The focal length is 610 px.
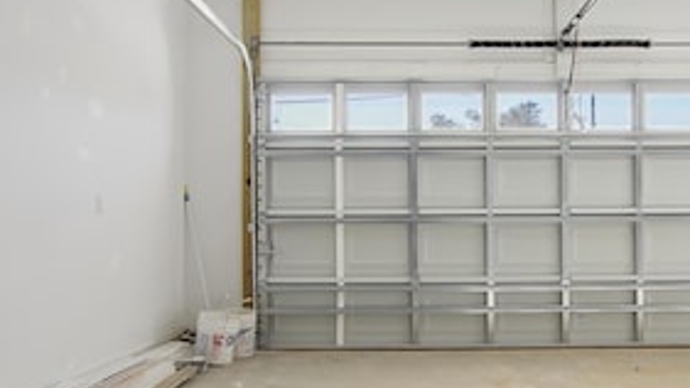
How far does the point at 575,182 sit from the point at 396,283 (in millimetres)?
1901

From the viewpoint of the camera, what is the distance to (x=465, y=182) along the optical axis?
18.0 feet

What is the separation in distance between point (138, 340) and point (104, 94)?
6.01ft

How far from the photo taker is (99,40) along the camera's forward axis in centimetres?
441

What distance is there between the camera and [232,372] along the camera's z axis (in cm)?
488

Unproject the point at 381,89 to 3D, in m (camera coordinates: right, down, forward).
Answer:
(0.40, -0.96, 5.69)

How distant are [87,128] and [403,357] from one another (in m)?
2.97

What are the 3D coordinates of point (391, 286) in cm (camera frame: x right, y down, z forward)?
(48, 85, 551)

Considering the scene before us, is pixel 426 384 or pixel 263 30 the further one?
pixel 263 30

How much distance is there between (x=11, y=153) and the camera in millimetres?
3459

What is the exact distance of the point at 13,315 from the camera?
11.3ft

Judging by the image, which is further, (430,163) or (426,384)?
(430,163)

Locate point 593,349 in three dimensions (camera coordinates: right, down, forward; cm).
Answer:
(226, 140, 511)

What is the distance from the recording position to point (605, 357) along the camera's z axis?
4.84 meters

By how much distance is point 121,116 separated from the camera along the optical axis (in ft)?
15.4

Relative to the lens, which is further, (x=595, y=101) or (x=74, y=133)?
(x=595, y=101)

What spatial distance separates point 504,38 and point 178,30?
2.94 metres

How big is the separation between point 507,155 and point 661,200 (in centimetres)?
151

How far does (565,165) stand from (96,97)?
12.4 ft

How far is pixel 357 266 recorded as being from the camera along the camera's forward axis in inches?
221

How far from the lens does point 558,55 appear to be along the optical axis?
5432 mm
